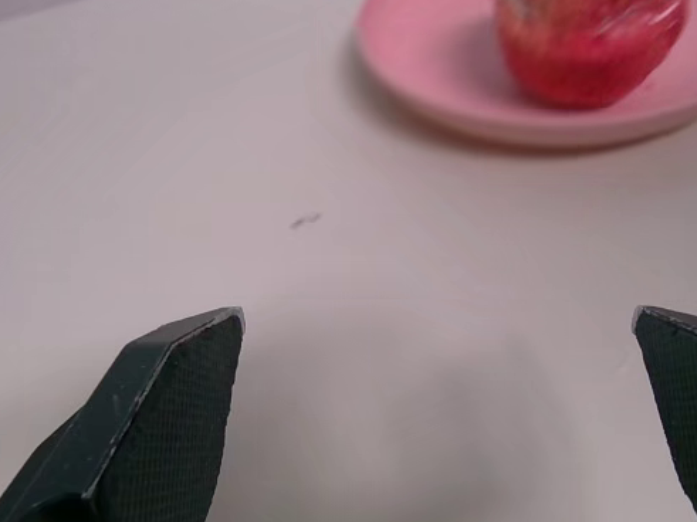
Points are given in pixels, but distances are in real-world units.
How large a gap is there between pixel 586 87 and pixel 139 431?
214 mm

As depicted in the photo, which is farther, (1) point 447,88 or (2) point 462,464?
(1) point 447,88

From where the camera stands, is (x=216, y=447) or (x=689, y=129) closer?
(x=216, y=447)

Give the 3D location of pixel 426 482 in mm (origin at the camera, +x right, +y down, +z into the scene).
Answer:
(20, 58, 142)

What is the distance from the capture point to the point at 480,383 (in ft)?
0.520

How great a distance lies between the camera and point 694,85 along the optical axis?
222 millimetres

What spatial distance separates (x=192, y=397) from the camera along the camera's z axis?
0.079 meters

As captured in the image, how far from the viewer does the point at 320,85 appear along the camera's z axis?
0.289 m

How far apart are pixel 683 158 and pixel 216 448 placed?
20.2 cm

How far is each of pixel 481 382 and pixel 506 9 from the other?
151mm

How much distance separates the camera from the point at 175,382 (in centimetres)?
7.5

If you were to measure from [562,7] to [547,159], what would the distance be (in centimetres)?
5.6

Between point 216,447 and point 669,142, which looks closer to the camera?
point 216,447

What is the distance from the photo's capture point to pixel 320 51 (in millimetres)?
314

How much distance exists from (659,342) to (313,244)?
142 mm

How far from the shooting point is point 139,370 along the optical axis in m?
0.072

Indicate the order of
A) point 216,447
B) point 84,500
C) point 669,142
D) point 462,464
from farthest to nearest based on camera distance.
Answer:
point 669,142
point 462,464
point 216,447
point 84,500

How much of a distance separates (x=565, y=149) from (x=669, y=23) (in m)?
0.058

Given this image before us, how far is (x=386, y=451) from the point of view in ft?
0.491

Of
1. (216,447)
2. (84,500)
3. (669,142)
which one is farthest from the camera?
(669,142)

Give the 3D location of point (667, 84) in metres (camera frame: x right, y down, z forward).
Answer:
(0.134, -0.074, 0.226)

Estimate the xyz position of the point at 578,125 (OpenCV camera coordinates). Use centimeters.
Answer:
(8.8, -5.2, 20.9)

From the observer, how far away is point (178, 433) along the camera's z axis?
0.074 metres
